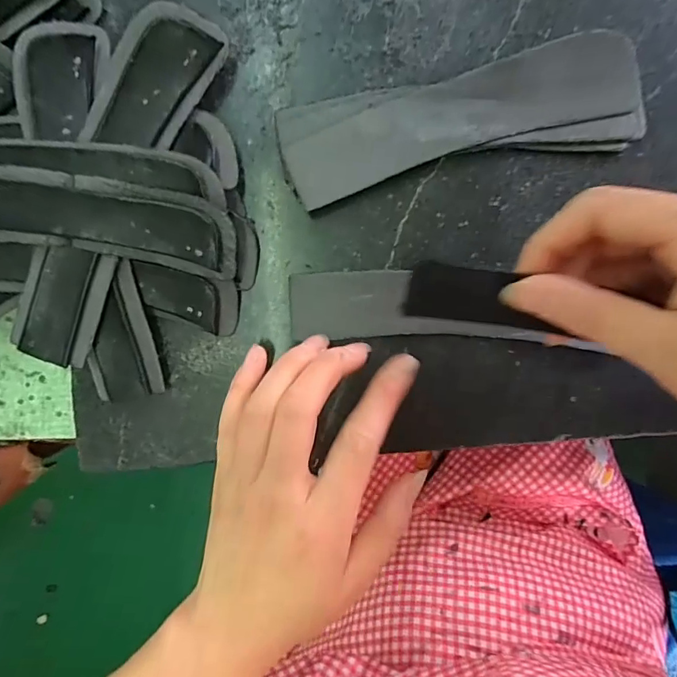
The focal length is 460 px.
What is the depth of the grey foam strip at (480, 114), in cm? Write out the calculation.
Edges: (279, 152), (640, 80)
True size ≈ 18.5 cm
Size in pixels = √((640 - 279)² + (152 - 80)²) = 368 px
Distance = focal length × true size / size in pixels = 460 × 18.5 / 368 = 23.1 cm
